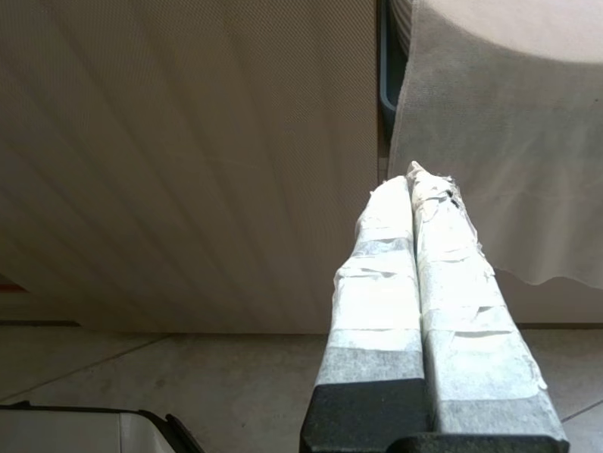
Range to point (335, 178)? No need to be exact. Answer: 0.38 m
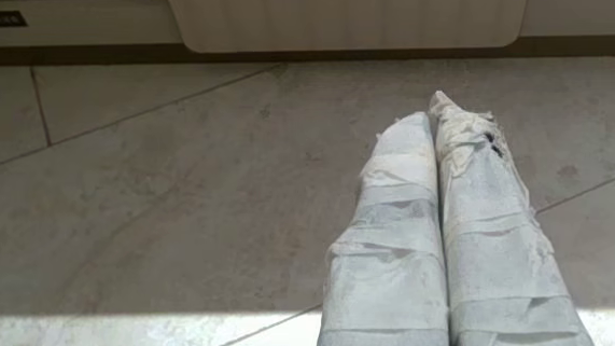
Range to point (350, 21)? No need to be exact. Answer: 0.85 m
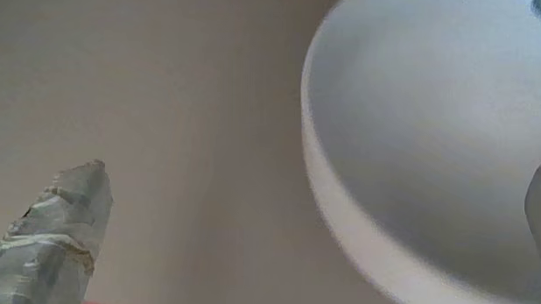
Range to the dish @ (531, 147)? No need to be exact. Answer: 0.19 m
